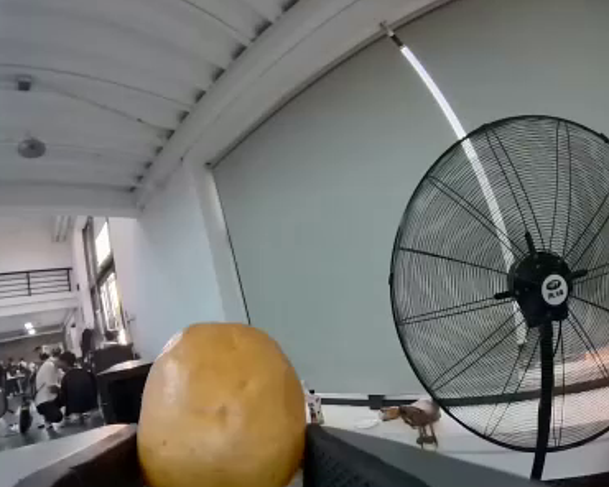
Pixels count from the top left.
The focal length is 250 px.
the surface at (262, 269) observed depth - 2.06 m.
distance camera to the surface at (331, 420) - 1.44 m.
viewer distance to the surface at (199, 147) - 2.28 m.
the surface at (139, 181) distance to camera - 2.69 m.
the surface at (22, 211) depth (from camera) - 1.58 m.
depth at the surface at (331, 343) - 1.72 m.
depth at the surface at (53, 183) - 1.91 m.
